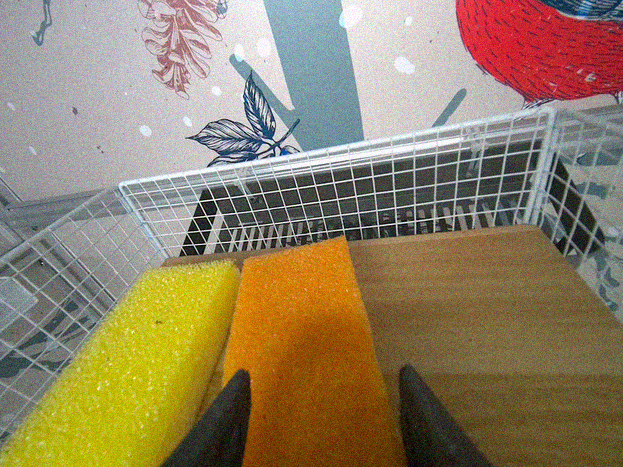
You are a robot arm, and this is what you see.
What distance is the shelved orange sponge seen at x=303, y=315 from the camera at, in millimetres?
126

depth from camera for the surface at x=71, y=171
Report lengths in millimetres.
450

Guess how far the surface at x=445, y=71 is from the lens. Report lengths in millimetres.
287

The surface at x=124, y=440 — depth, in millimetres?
105

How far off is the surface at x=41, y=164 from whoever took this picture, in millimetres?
450

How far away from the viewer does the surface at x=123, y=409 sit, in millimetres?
115

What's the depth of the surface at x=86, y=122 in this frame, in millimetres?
399

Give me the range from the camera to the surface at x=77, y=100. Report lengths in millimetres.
383

